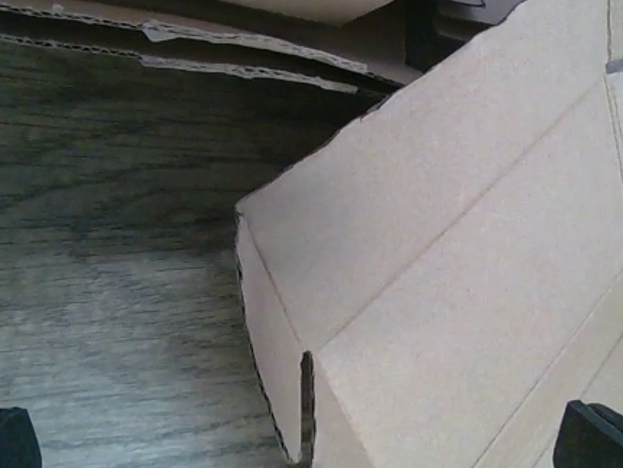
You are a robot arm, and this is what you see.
Depth to the spot at pixel (132, 324), please.
It's about 0.170 meters away.
Depth to the spot at pixel (68, 227), please.
It's about 0.164 meters away.
Depth to the spot at pixel (51, 393), please.
It's about 0.157 meters away.
Depth to the spot at pixel (399, 364), please.
It's about 0.174 meters away.
Depth to the spot at pixel (406, 165), please.
It's about 0.155 meters away.
Depth to the spot at pixel (195, 461), please.
It's about 0.176 meters away.
Depth estimate for the spot at pixel (444, 306), please.
0.183 meters.
